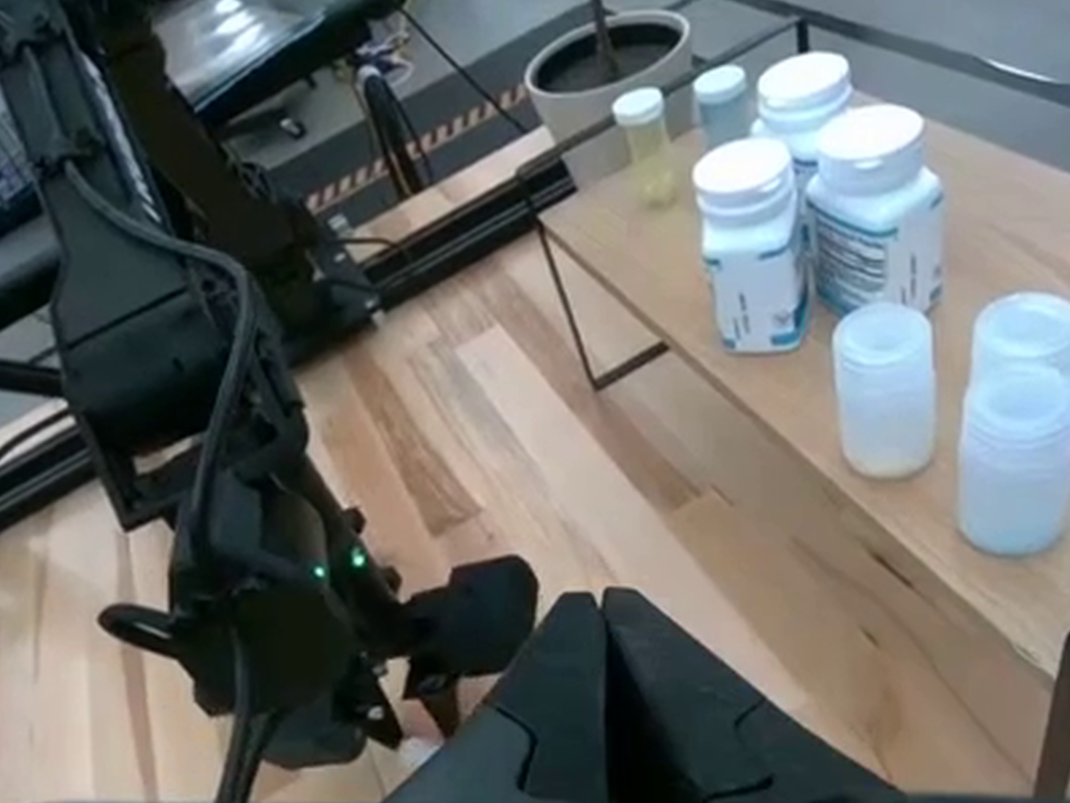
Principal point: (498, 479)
(1) What would the coordinates of the white bottle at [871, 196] be in the camera's reference frame (x right, y down, z forward), in centimetres?
Solution: (14.3, -11.4, 34.4)
